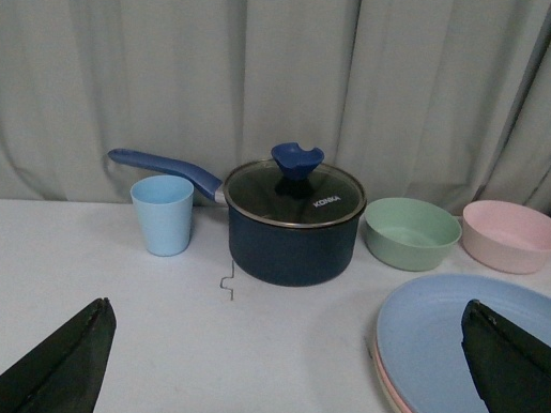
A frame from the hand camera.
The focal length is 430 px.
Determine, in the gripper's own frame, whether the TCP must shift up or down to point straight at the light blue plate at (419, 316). Down.
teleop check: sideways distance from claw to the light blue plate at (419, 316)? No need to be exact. 0.18 meters right.
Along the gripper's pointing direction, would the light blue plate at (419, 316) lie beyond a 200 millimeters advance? Yes.
